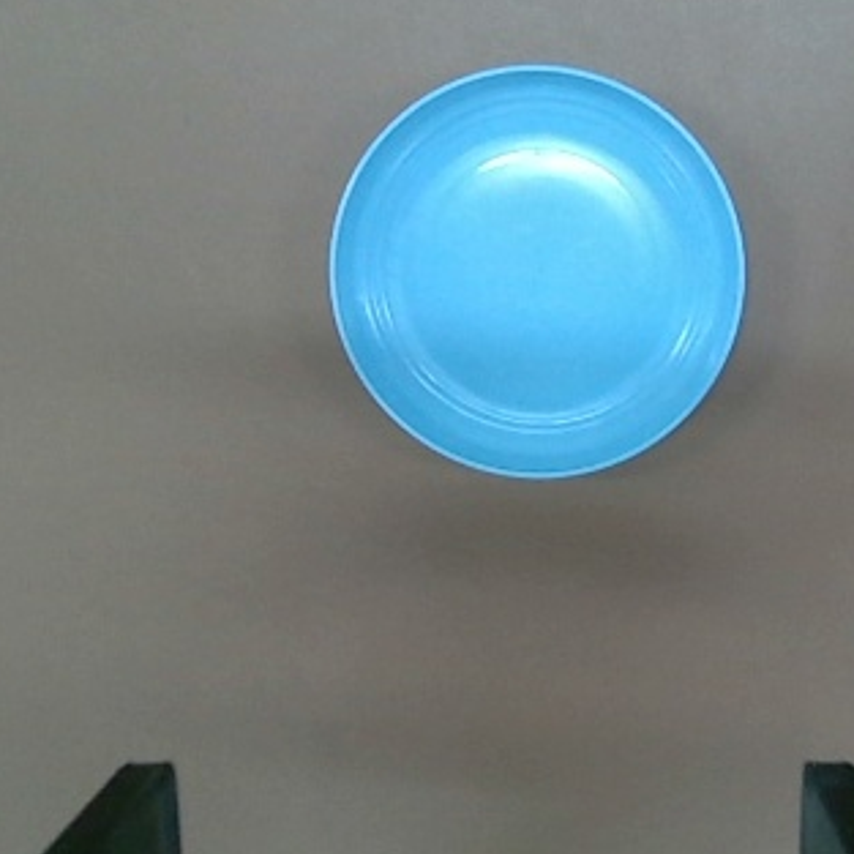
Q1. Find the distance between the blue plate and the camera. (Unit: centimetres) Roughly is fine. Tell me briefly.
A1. The blue plate lies at roughly 52 cm from the camera.

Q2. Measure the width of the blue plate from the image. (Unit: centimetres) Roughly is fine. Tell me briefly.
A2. The true width of the blue plate is 20 cm.

